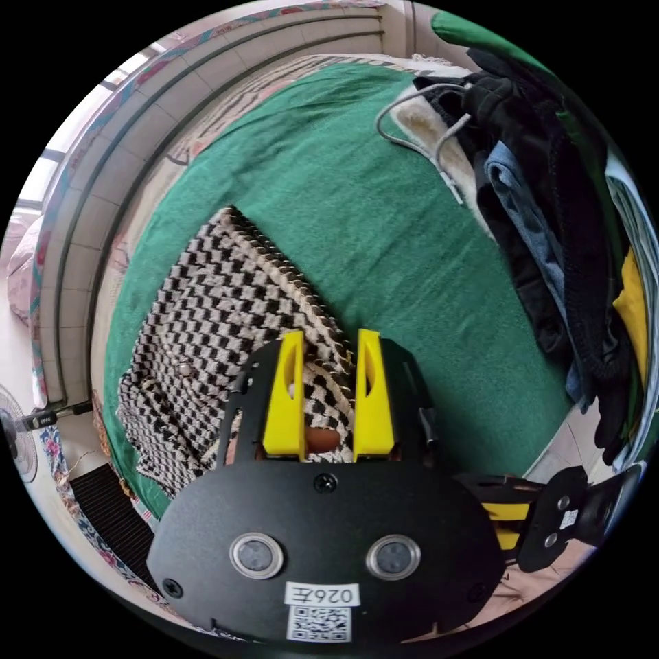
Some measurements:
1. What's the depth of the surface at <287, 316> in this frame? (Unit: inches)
Looks like 9.7 inches.
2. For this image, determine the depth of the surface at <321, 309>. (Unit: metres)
It's roughly 0.227 metres from the lens.
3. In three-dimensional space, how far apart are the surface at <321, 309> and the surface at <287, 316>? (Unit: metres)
Around 0.049 metres.
